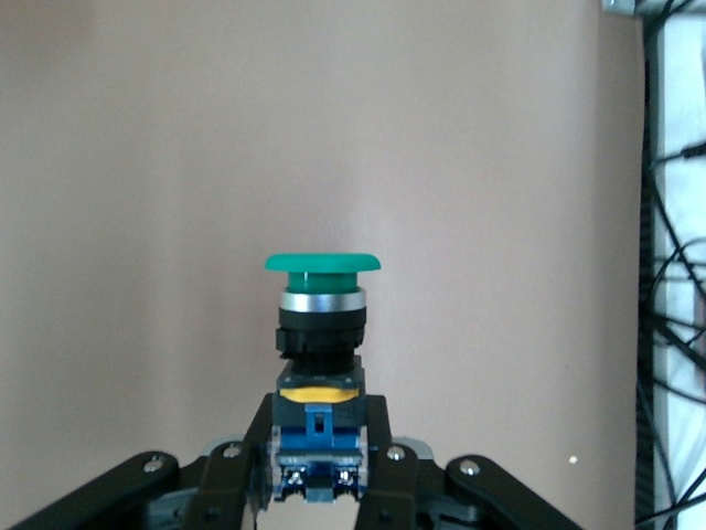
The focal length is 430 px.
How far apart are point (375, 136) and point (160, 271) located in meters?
0.21

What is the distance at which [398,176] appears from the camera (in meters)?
0.36

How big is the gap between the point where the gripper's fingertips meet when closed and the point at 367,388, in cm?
20.1

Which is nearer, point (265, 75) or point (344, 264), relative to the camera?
point (344, 264)

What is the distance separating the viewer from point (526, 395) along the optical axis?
367 millimetres

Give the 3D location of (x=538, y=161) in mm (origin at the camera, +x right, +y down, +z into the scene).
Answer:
(160, -92, 371)

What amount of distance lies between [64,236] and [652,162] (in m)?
0.51

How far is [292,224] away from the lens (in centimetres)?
35.8

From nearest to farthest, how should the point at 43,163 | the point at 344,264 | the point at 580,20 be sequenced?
the point at 344,264 < the point at 43,163 < the point at 580,20

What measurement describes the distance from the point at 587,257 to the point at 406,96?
0.693 feet

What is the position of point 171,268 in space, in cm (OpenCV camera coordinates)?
(-15.2, 0.2, 35.1)

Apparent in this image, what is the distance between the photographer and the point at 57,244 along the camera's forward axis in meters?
0.35

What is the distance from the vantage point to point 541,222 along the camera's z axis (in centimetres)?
37.0

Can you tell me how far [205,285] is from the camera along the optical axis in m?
0.35

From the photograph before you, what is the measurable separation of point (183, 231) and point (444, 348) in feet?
0.78

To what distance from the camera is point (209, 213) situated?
1.161ft

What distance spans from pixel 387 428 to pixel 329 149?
0.27 metres

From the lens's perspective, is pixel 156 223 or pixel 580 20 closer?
pixel 156 223

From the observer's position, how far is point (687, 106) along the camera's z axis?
0.37 meters

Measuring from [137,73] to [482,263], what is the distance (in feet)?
1.09

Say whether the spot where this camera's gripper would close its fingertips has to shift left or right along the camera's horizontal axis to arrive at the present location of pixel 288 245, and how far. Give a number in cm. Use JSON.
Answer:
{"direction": "left", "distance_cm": 4.5}

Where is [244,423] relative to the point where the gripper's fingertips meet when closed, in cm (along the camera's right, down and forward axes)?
(-8.2, 7.0, 18.9)

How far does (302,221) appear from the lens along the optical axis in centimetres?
35.8

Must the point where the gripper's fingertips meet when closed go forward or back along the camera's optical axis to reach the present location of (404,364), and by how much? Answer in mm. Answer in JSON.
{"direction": "forward", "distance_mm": 197}

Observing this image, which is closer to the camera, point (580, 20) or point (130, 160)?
point (130, 160)

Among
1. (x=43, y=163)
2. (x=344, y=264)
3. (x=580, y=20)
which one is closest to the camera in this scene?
(x=344, y=264)

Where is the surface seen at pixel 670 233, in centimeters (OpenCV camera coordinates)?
(27.7, -2.9, 37.2)
